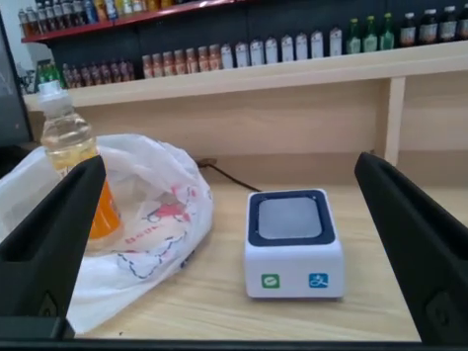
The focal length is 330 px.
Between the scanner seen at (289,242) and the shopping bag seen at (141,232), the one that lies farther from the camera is the shopping bag.
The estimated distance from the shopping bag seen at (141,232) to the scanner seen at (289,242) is 24.2 cm.
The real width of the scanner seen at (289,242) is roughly 9.1 cm.
